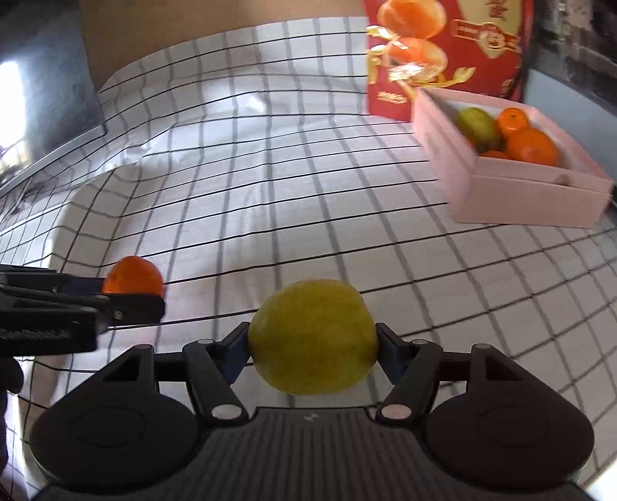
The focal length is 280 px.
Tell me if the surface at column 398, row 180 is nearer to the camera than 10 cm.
nope
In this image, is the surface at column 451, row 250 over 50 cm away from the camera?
nope
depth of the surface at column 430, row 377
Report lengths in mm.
70 mm
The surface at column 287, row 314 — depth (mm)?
109 mm
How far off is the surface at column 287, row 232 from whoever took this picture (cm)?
24.6 cm
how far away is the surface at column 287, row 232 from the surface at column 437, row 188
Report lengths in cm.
15.8 cm
